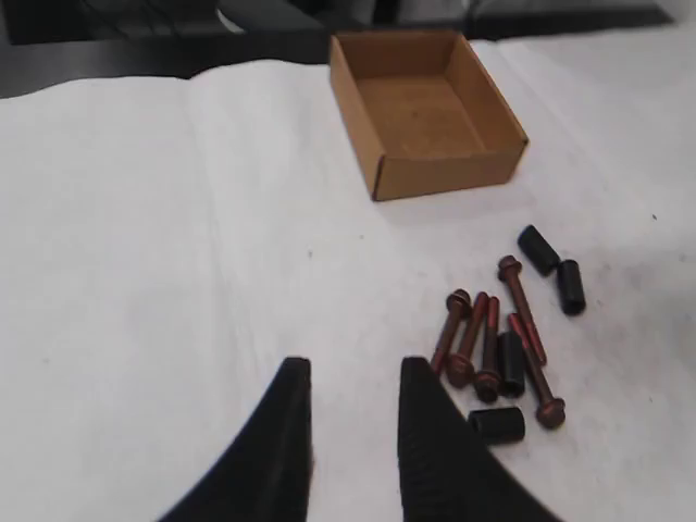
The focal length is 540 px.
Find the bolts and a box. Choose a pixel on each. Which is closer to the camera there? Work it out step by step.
Bolts: at (489, 337), depth ≈ 34.5 cm
Box: at (447, 171), depth ≈ 42.0 cm
Compare the depths: 34.5 < 42.0
Closer: bolts
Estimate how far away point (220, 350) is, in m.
0.319
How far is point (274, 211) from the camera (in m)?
0.404
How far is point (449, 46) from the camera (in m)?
0.516
